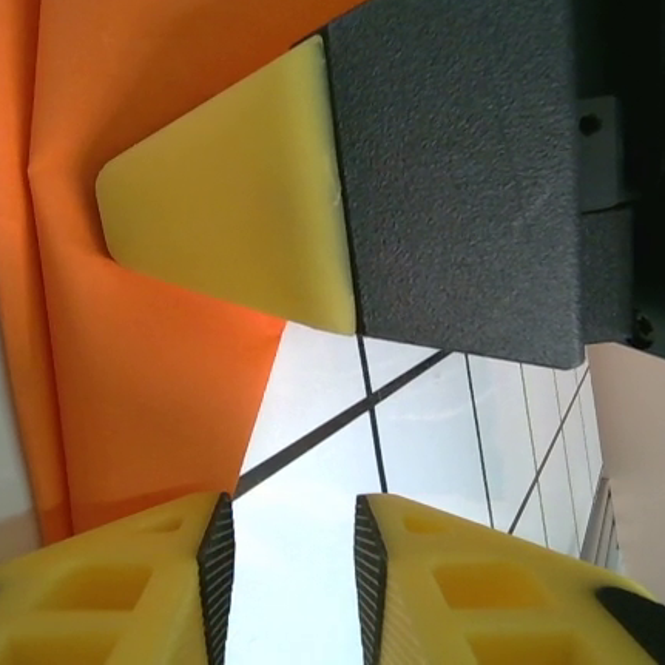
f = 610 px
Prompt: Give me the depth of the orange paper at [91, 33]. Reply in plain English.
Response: That's 3.8in.

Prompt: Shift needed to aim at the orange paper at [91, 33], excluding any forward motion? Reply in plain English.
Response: You'd go 1.3in to the left and 2.6in up.

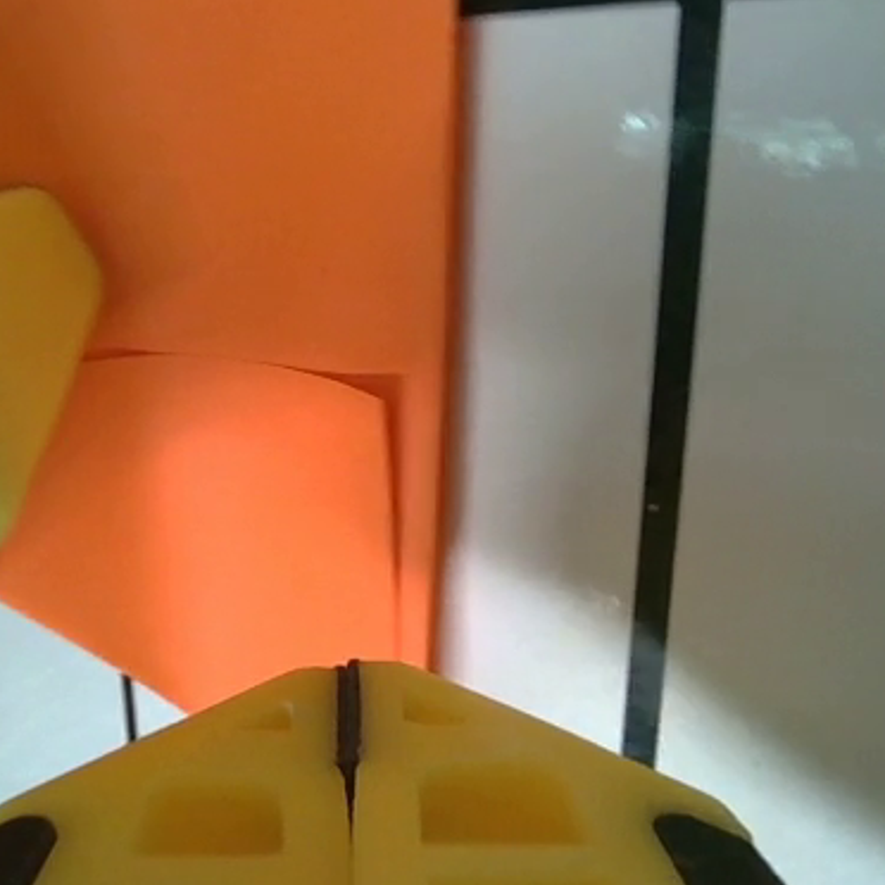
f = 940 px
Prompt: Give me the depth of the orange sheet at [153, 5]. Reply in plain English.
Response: That's 4.4in.

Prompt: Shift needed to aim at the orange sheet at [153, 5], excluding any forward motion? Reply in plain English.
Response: You'd go 0.9in to the left and 2.4in up.

